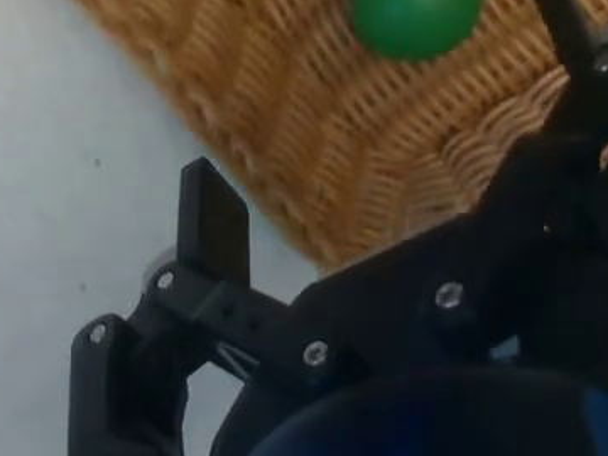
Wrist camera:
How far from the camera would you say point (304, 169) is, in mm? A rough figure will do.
377
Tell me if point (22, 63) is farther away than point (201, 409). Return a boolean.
false
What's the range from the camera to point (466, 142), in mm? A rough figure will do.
403
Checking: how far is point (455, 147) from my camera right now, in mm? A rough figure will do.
405
